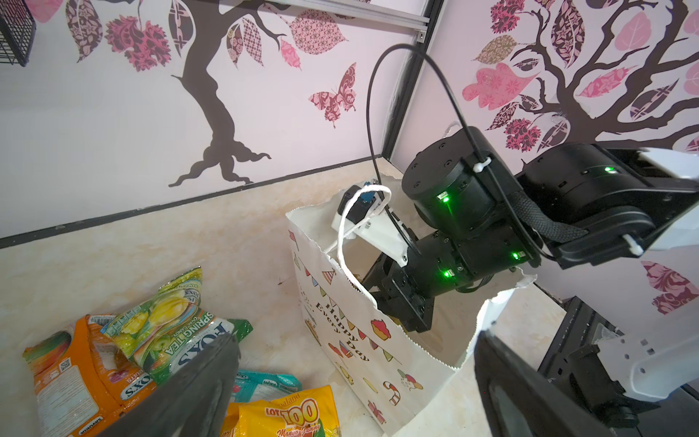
Input: Which way, leftward or rightward in the camera's view, must the green packet near column 166, row 330 be slid to knock into the yellow packet near column 302, row 414?
[A] rightward
[B] leftward
Output: [A] rightward
Input: If the gripper moved a little to the right in this view, would it get closer to the teal packet near column 256, row 386?
[A] no
[B] yes
Output: [A] no
Input: A person facing the same way as the camera: which side of the green packet near column 166, row 330 is the yellow packet near column 302, row 414 on for them, right or left?
[A] right
[B] left
Output: [A] right
Input: With a dark bar growing down from the image's top, would the yellow packet near column 302, row 414 stay uncovered longer than the green packet near column 166, row 330?
[A] yes
[B] no
Output: [A] yes
